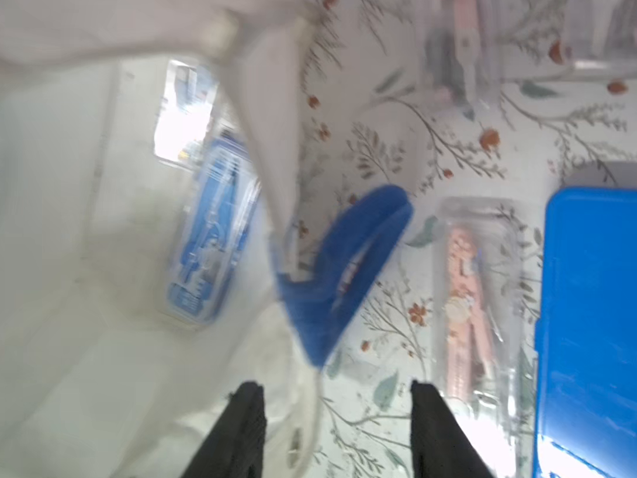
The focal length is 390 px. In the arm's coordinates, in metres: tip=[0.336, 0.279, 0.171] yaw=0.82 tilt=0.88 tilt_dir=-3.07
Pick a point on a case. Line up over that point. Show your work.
Case: at (475, 321)
Where the gripper would land: (531, 309)
Offset right in the image ≈ -0.031 m
Offset up in the image ≈ -0.010 m
Image right, in the arm's axes = (cos(yaw), sin(yaw)) = (cos(0.82), sin(0.82)) = (0.682, 0.731)
Image up, in the arm's axes = (-sin(yaw), cos(yaw)) = (-0.731, 0.682)
Move = offset right * image right + offset up * image up = -0.031 * (0.682, 0.731) + (-0.010) * (-0.731, 0.682) = (-0.014, -0.029) m
Goal = tip + move = (0.336, 0.279) + (-0.014, -0.029) = (0.322, 0.250) m
Distance to move = sqrt((-0.014)^2 + (-0.029)^2) = 0.032 m
Already lined up (within 0.02 m)? 0.032 >= 0.02, so no
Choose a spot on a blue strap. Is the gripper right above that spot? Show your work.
Blue strap: at (385, 212)
Where the gripper would land: (531, 309)
Offset right in the image ≈ -0.079 m
Offset up in the image ≈ 0.049 m
Image right, in the arm's axes = (cos(yaw), sin(yaw)) = (cos(0.82), sin(0.82)) = (0.682, 0.731)
Image up, in the arm's axes = (-sin(yaw), cos(yaw)) = (-0.731, 0.682)
Move = offset right * image right + offset up * image up = -0.079 * (0.682, 0.731) + 0.049 * (-0.731, 0.682) = (-0.090, -0.024) m
Goal = tip + move = (0.336, 0.279) + (-0.090, -0.024) = (0.246, 0.255) m
Distance to move = sqrt((-0.090)^2 + (-0.024)^2) = 0.093 m
Lined up (within 0.02 m)? 0.093 >= 0.02, so no
